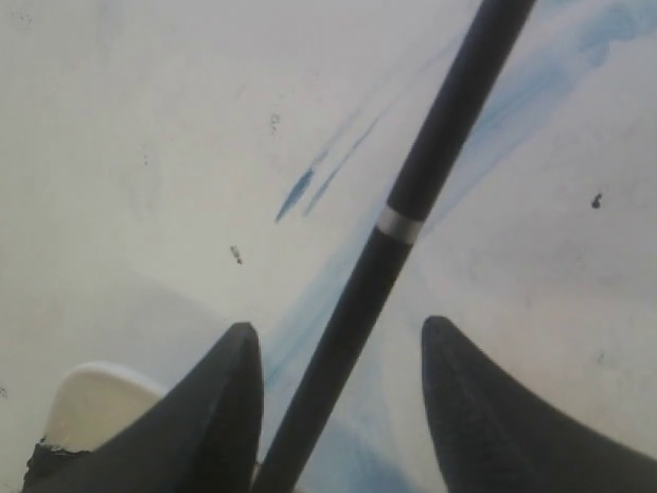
From where this photo was taken, how far away is the point at x=183, y=126 (cm)? about 18.7 cm
Estimate the camera's range to the point at x=13, y=404. [cm] about 26.6 cm
Straight-line distance, the point at x=211, y=305 to the point at x=183, y=126 (cm)? about 6.6 cm
Could you figure out which of the point at x=211, y=305 and the point at x=302, y=23 is farther away? the point at x=211, y=305
Range to the point at x=412, y=383 (cm)? about 15.9 cm
checking depth order, the point at x=141, y=315 or the point at x=320, y=62 nearer the camera? the point at x=320, y=62
